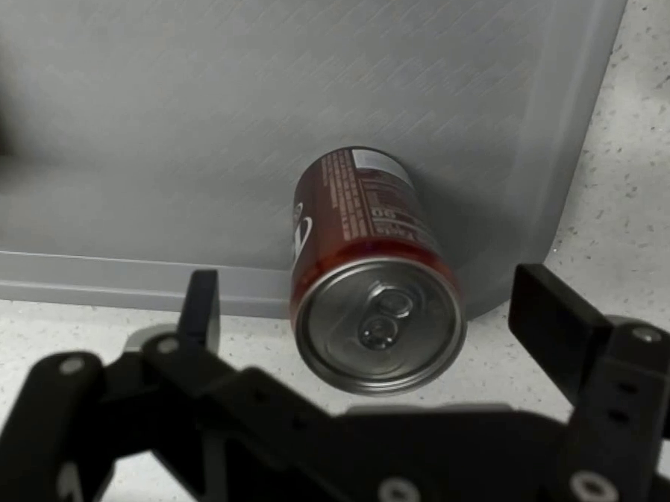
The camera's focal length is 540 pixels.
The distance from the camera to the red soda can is 166 mm.
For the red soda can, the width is 48 mm.
